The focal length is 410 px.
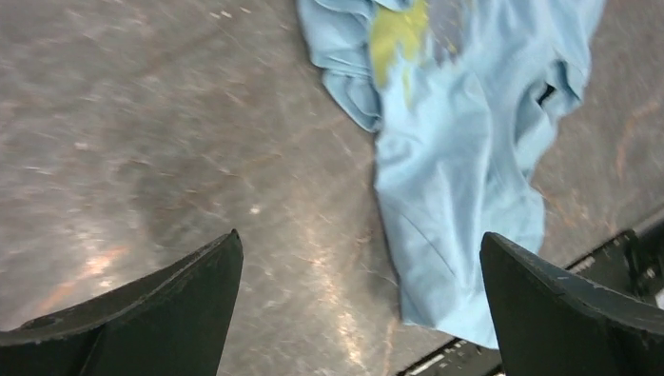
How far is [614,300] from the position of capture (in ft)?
0.262

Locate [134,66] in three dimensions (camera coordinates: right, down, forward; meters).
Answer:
(-0.119, -0.074, 0.258)

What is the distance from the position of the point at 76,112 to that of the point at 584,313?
0.269 metres

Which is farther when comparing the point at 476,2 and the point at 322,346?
the point at 476,2

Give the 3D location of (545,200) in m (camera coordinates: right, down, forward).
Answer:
(0.209, 0.012, 0.385)

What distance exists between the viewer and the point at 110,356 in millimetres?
74

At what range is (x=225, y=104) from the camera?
10.81 inches

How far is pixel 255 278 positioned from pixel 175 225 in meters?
0.061

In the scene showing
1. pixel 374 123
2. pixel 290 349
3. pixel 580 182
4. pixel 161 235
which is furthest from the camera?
pixel 580 182

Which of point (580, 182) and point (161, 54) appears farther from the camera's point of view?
point (580, 182)

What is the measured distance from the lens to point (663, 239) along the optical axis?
44.4cm

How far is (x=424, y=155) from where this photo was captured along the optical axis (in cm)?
31.9

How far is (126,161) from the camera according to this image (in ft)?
0.841

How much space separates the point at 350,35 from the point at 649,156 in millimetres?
402

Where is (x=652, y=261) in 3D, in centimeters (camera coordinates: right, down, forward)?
(36.5, 8.4, 43.6)

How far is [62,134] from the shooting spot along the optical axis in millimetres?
245

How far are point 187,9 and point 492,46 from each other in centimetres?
23.4

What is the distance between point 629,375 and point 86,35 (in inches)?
11.53

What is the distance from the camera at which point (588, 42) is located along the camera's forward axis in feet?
1.336

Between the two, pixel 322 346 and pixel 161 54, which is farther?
pixel 322 346

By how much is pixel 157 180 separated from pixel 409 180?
0.571ft

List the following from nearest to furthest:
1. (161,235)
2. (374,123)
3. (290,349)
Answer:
1. (161,235)
2. (290,349)
3. (374,123)

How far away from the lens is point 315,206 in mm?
296
